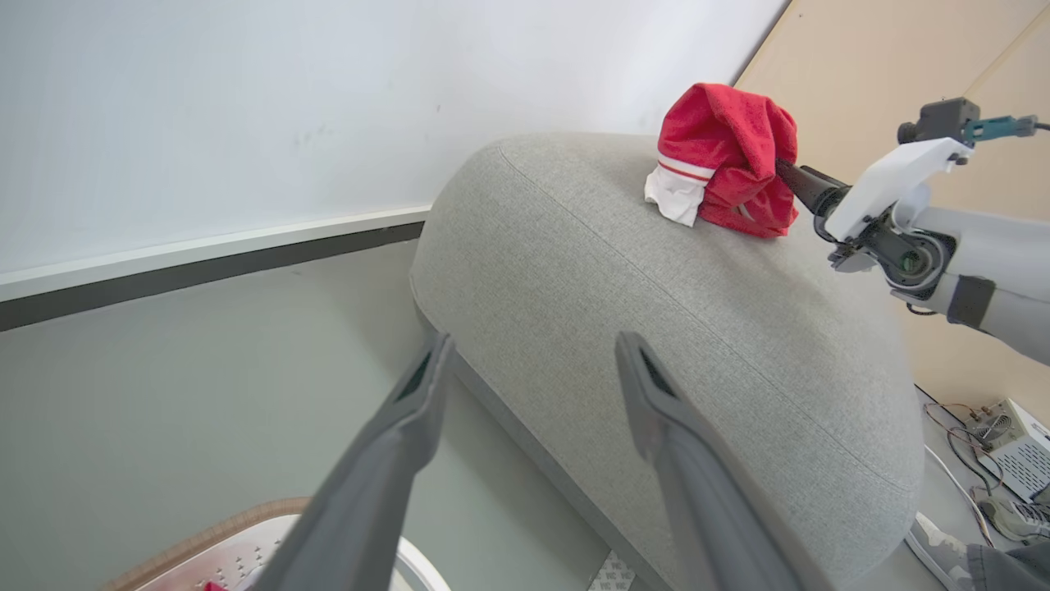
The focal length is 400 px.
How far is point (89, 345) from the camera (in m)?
0.421
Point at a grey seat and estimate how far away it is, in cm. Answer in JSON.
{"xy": [555, 265], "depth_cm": 38.3}
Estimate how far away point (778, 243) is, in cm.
45.0
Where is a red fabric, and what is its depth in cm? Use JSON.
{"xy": [727, 132], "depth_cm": 36.3}
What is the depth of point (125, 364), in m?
0.426
